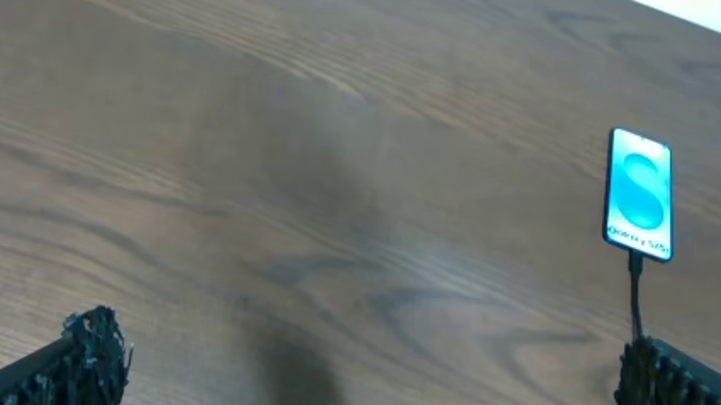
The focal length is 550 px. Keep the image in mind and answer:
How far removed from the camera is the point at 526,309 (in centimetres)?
51.4

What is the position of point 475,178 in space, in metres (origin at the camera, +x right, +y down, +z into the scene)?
(0.120, -0.025, 0.573)

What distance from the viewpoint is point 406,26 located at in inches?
25.90

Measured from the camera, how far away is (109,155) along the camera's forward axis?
504 millimetres

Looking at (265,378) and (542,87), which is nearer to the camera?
(265,378)

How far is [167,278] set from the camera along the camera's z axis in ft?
1.520

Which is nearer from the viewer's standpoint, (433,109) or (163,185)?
(163,185)

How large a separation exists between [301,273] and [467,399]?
17.5cm

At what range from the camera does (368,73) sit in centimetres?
61.1

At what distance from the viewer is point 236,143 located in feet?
1.760

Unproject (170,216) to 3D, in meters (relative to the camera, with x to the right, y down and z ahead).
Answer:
(-0.167, 0.011, 0.489)

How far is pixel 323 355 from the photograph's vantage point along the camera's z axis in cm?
46.0

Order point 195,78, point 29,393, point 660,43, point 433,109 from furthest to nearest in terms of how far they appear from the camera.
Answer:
1. point 660,43
2. point 433,109
3. point 195,78
4. point 29,393

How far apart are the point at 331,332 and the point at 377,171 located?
0.550ft

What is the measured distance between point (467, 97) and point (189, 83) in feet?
0.997

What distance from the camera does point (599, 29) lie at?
0.730 meters

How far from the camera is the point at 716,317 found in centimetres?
55.1

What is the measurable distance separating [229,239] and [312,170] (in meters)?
0.106

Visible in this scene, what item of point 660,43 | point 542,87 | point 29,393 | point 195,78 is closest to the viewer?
point 29,393

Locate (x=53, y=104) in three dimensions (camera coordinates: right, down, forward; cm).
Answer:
(-28.9, -9.3, 51.6)

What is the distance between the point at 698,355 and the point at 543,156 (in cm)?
24.4

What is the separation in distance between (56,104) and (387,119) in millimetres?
323

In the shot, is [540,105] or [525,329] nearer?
[525,329]
